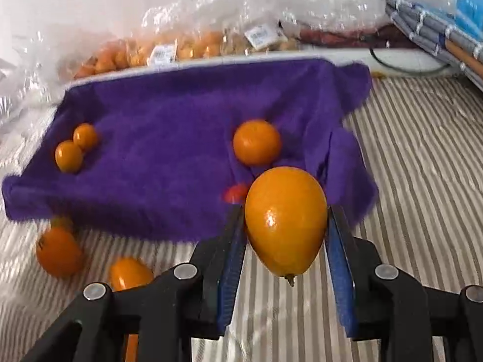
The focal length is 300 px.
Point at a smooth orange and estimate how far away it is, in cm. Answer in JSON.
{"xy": [58, 254], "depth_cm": 17.4}
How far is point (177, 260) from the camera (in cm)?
20.3
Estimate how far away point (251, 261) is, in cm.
20.1
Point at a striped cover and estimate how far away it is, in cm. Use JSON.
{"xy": [470, 207], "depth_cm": 21.0}
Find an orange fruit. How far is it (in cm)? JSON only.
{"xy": [286, 210], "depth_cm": 10.5}
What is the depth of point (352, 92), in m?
0.324
